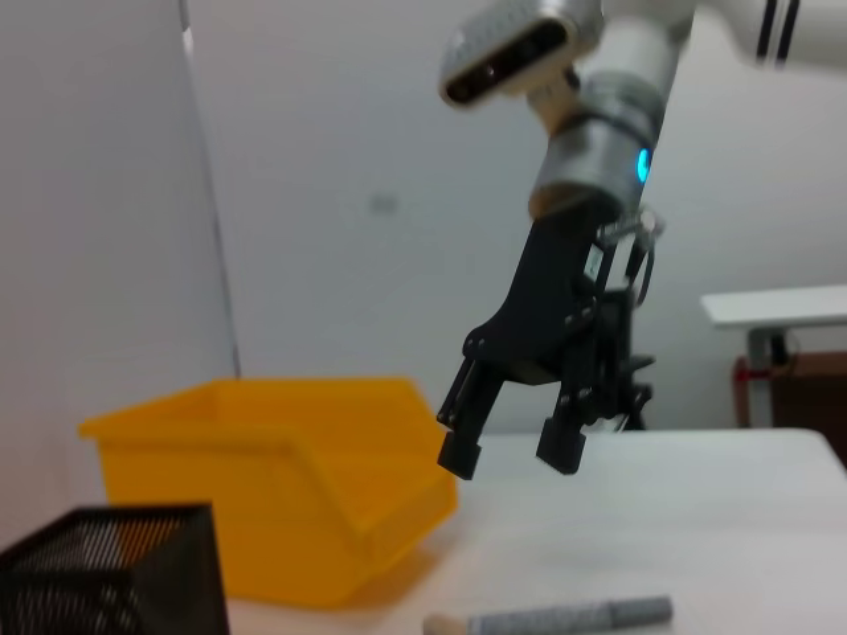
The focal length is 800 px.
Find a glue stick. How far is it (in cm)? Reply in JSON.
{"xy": [569, 617], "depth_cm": 43.3}
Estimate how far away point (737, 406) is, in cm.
241.2
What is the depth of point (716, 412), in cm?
266.3
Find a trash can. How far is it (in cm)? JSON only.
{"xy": [266, 463], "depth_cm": 47.7}
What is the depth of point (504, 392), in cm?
86.3
